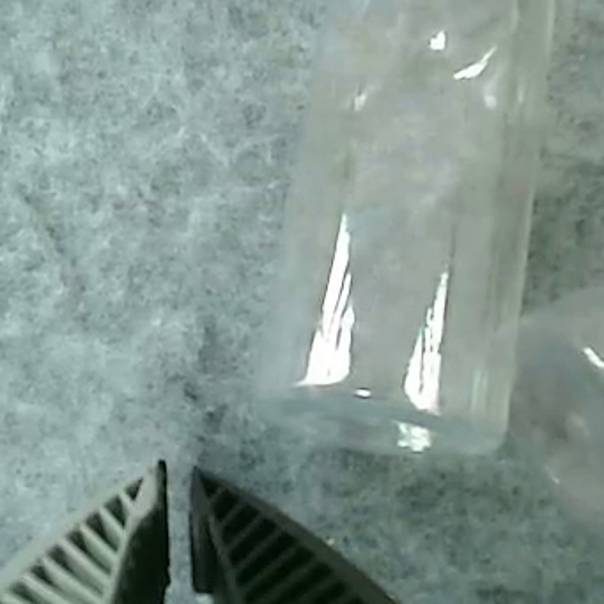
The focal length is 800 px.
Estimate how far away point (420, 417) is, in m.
0.131
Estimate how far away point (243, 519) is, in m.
0.120
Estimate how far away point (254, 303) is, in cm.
14.9
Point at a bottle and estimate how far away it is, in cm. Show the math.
Location: (411, 133)
Opposite edges: (290, 190), (528, 219)
Apparent span = √((528 − 290)² + (219 − 190)²) = 240 px
True span ≈ 4.4 cm
Depth = focal length × true span / apparent span = 800 × 4.4 / 240 = 14.7 cm
